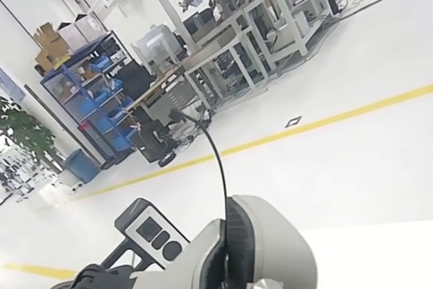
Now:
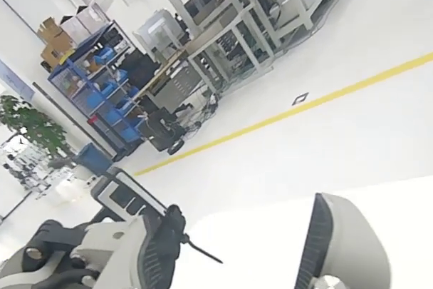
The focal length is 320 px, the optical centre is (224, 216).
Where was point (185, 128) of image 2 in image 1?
[177, 141]
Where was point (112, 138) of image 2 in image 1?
[102, 145]
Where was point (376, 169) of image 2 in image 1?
[366, 196]
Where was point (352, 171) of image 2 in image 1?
[343, 196]
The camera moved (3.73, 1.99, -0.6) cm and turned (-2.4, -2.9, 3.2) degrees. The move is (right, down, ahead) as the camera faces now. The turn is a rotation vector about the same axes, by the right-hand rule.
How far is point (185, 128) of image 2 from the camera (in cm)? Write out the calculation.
Match in image 1: (177, 141)
Lens distortion: small
Without the rotation = (177, 141) rotated by (2.4, 2.9, -3.2) degrees = (189, 130)
Shift in x = 189 − 185 = 4 px, too small to triangulate
Estimated depth ≈ 396.3 cm
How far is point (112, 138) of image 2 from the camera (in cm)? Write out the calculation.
Match in image 1: (102, 145)
Lens distortion: small
Without the rotation = (102, 145) rotated by (2.4, 2.9, -3.2) degrees = (115, 139)
Shift in x = 115 − 112 = 3 px, too small to triangulate
Estimated depth ≈ 502.3 cm
